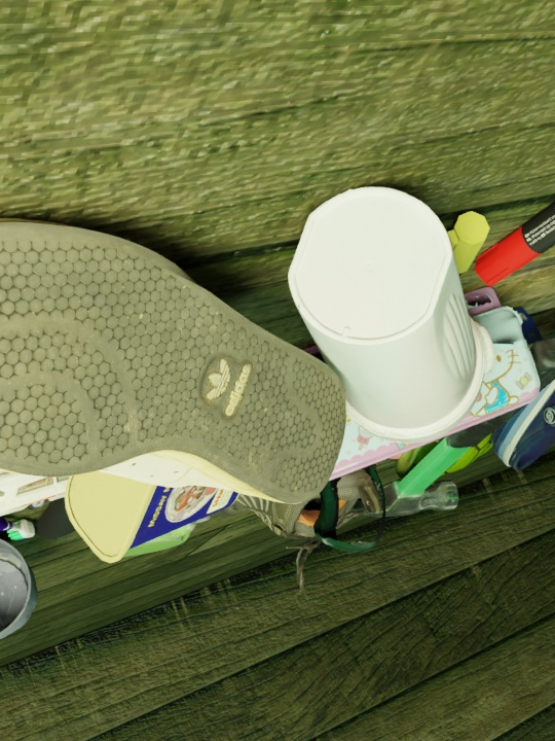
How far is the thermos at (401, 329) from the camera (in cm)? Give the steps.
Opposite edges: (335, 195), (450, 430)
Physical size parallel to the image plane ≈ 14.0 cm
Size in pixels = √((450 − 335)² + (430 − 195)²) = 262 px
Focal length ≈ 940 px
Distance = focal length × physical size / size in pixels = 940 × 14.0 / 262 = 50.2 cm
